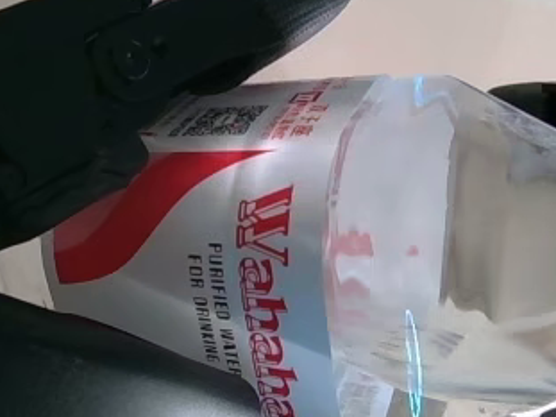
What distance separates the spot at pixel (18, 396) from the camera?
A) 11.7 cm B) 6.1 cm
B) 6.1 cm
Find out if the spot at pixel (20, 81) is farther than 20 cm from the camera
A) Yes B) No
B) No
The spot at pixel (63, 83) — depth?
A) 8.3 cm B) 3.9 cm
A) 8.3 cm
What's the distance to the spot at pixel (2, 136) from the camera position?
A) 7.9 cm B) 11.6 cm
A) 7.9 cm
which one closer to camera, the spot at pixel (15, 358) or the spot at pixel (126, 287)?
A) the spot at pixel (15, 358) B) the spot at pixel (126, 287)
A) the spot at pixel (15, 358)
